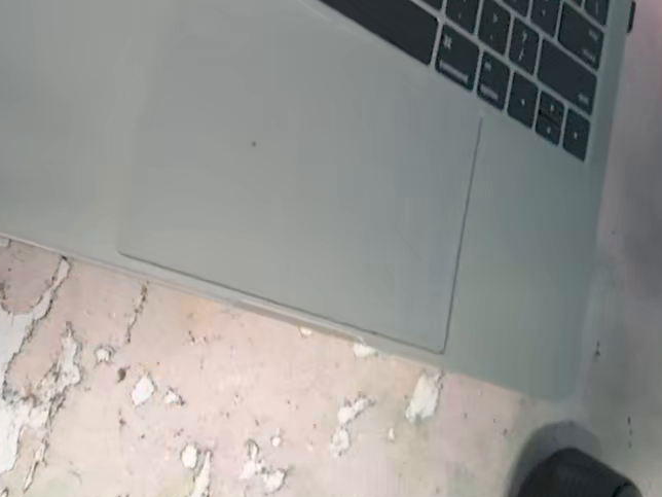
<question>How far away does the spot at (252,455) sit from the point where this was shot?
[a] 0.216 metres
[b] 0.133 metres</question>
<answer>a</answer>
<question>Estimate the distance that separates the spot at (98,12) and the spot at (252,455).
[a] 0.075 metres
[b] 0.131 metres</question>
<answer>b</answer>
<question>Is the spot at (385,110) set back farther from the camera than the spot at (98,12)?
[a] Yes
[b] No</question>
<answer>a</answer>
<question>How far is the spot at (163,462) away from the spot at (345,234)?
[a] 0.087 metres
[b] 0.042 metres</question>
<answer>a</answer>
